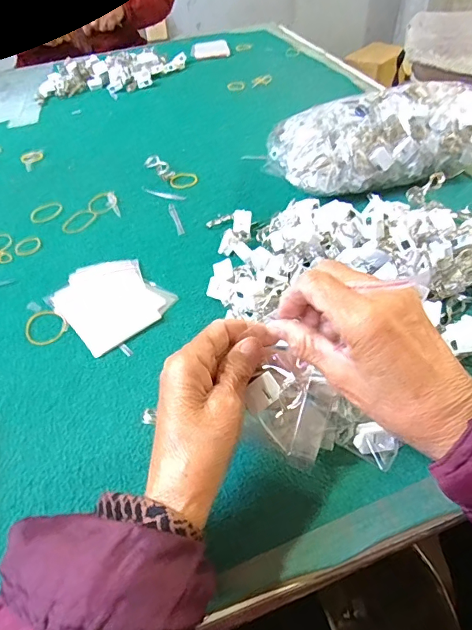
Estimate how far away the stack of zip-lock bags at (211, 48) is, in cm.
99.7
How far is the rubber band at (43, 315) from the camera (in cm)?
44.6
